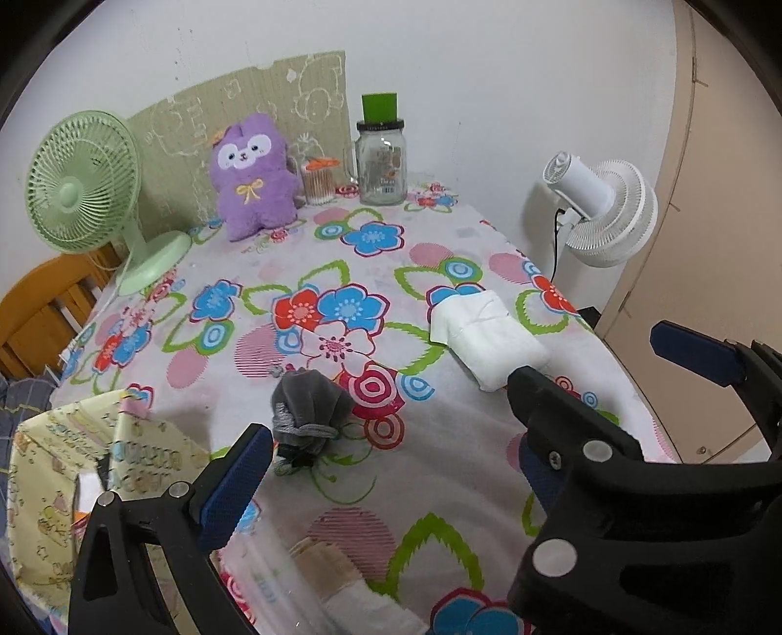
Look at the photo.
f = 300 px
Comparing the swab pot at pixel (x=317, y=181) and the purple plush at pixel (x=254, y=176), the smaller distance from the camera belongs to the purple plush.
